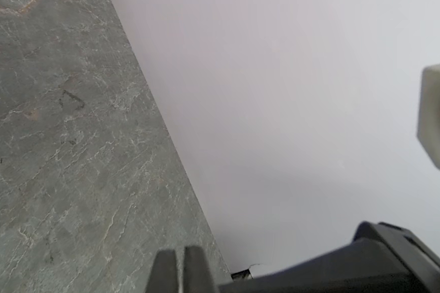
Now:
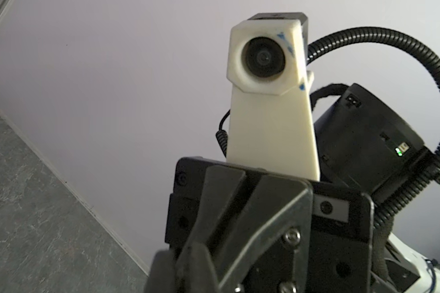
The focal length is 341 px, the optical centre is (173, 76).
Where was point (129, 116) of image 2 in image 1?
[247, 76]
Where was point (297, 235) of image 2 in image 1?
moved
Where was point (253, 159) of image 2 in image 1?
moved
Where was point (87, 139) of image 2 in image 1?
[195, 82]
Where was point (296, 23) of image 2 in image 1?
moved
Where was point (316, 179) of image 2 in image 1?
moved
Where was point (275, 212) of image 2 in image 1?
moved
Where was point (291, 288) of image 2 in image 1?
out of view
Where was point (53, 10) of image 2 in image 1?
out of view
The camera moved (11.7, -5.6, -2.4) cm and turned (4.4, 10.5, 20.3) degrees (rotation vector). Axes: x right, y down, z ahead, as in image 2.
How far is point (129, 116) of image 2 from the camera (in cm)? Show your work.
Same point in image 1: (247, 76)
Lens distortion: small
Corrected for the turn = (247, 76) rotated by (-4.4, -10.5, -20.3) degrees = (185, 87)
Parallax in x = 185 - 129 = 56 px
Pixels from centre = 185 - 173 = 12 px
Depth = (focal length × move right - pixels from centre × move ahead) / parallax = (341 × 11.7 - 12 × (-2.4)) / 56 = (3989.7 - (-28.8)) / 56 = 4018.5 / 56 = 71.8 cm
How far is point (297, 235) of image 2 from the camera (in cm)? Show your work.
Same point in image 1: it moved, so can't triangulate
Depth ≈ 14.4 cm
